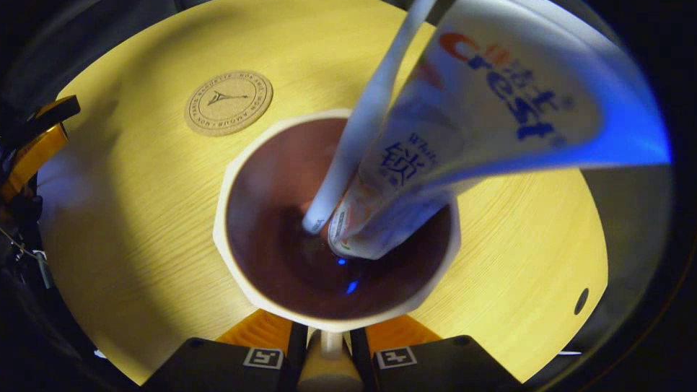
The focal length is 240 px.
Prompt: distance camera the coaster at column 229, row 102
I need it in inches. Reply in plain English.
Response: Looking through the camera, the coaster at column 229, row 102 is about 7.7 inches away.

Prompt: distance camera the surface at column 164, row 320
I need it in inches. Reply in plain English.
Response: Looking through the camera, the surface at column 164, row 320 is about 4.9 inches away.

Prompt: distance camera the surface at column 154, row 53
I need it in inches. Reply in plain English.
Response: Looking through the camera, the surface at column 154, row 53 is about 8.6 inches away.

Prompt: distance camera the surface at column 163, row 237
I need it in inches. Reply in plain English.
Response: Looking through the camera, the surface at column 163, row 237 is about 5.8 inches away.

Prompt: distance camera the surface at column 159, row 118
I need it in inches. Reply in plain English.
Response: Looking through the camera, the surface at column 159, row 118 is about 7.2 inches away.

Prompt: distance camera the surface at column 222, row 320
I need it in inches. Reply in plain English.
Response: Looking through the camera, the surface at column 222, row 320 is about 5.3 inches away.

